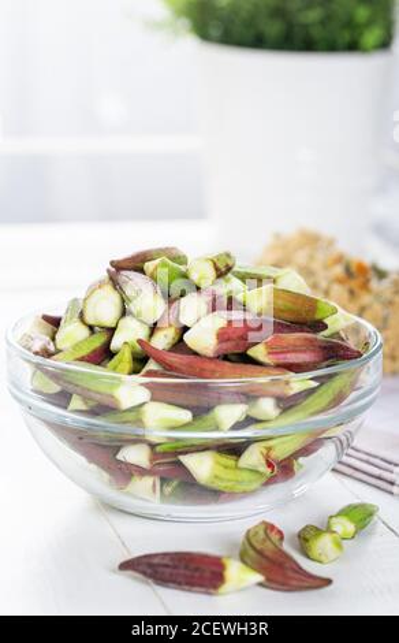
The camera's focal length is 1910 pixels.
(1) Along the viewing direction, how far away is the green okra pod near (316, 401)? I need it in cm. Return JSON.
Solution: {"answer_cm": 99.0}
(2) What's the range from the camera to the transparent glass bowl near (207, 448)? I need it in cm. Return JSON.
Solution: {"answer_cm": 98.1}
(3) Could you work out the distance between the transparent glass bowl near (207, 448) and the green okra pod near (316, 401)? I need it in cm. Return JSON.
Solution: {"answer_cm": 6.2}
